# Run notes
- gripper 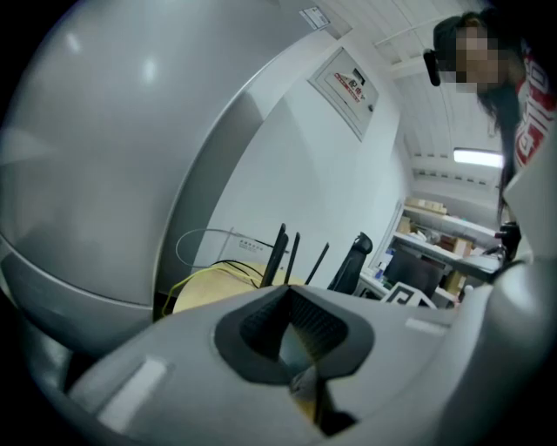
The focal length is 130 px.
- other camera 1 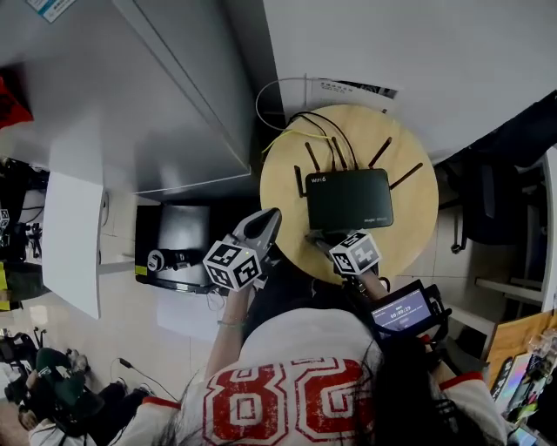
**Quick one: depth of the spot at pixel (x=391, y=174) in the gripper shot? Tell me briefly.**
Depth: 1229 mm.

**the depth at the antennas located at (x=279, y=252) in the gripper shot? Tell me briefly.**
That's 189 mm.

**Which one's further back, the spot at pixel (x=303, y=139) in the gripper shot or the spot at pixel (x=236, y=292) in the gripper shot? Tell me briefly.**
The spot at pixel (x=303, y=139) in the gripper shot is further.

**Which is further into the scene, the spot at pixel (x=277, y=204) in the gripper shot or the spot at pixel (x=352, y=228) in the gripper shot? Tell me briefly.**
I think the spot at pixel (x=352, y=228) in the gripper shot.

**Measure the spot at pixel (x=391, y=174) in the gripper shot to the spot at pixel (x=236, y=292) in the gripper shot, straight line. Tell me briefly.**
Estimated: 1832 mm.

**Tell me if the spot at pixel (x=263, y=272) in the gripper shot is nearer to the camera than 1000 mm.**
Yes

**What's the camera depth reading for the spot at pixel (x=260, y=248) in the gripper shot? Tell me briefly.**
561 mm or so.

